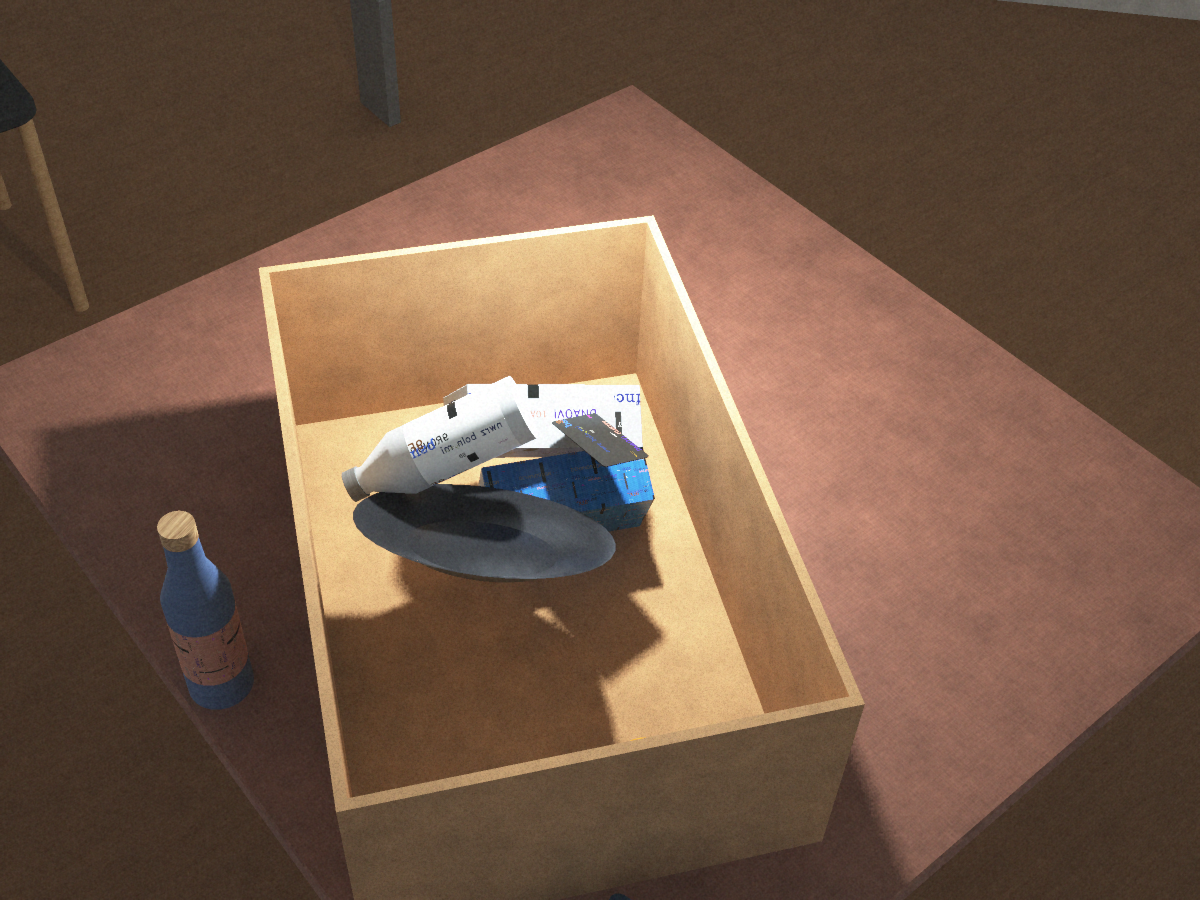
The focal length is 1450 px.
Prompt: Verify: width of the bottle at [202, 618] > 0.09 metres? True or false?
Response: False

